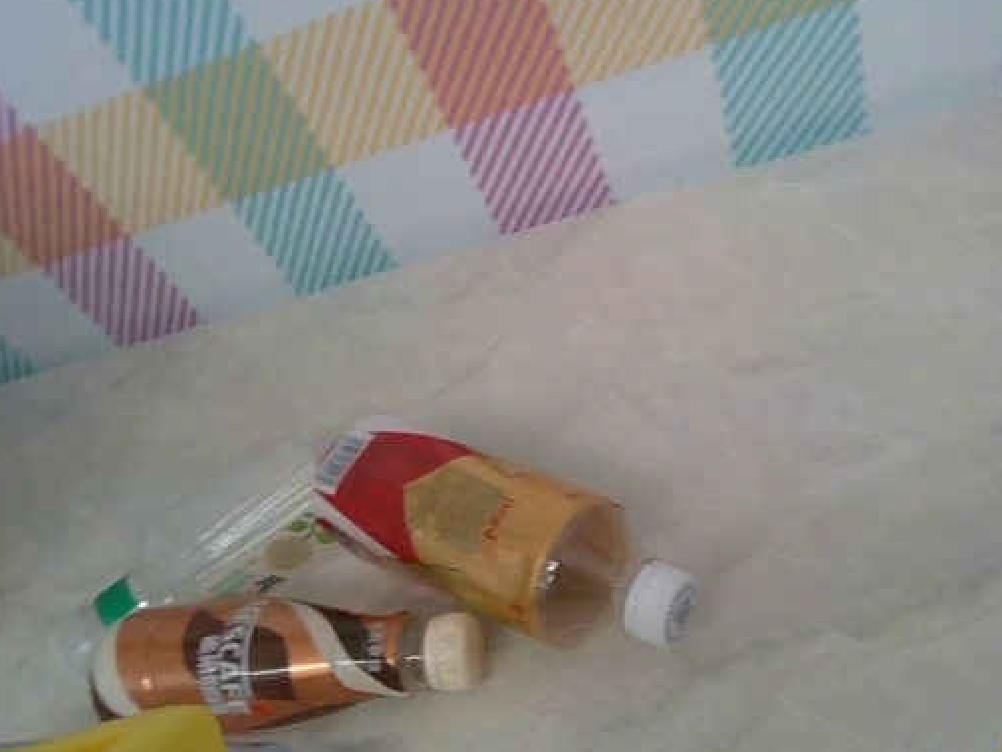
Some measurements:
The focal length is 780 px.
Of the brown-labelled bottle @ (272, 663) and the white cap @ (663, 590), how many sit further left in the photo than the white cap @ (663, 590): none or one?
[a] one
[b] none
a
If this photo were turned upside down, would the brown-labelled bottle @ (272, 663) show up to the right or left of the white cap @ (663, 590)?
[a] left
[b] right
b
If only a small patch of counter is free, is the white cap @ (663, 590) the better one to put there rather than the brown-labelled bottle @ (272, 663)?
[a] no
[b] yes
b
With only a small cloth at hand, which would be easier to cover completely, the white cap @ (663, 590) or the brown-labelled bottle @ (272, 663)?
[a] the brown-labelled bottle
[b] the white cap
b
